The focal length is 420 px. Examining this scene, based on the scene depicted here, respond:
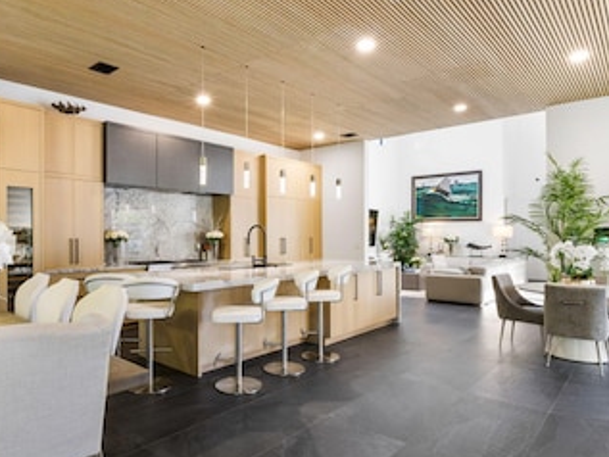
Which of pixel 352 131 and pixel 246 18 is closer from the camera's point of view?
pixel 246 18

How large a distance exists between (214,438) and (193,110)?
473 cm

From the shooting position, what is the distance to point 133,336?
480cm

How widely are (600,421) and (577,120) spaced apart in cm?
462

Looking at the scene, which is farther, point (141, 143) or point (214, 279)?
point (141, 143)

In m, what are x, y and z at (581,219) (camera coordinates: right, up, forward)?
(3.34, 0.11, 5.76)

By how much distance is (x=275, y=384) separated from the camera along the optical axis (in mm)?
3469

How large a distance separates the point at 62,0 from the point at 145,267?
3000 mm

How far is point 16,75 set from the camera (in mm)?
4327

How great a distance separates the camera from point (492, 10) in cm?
368

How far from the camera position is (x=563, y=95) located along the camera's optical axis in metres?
6.04

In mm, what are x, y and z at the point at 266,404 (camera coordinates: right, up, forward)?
(-328, -1297, 3073)

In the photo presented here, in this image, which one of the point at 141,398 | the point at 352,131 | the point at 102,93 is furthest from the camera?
the point at 352,131

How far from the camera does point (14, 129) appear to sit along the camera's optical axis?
158 inches

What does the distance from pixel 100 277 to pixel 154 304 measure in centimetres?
48

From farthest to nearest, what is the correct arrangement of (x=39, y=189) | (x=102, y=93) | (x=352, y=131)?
(x=352, y=131) > (x=102, y=93) > (x=39, y=189)

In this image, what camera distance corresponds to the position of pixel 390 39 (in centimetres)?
406

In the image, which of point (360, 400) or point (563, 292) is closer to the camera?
point (360, 400)

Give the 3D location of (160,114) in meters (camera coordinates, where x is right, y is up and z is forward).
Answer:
(-2.25, 1.72, 6.08)

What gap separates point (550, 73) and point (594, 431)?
12.9 feet

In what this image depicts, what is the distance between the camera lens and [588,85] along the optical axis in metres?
5.75

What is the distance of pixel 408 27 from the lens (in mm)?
3863

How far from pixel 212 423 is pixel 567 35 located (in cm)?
458
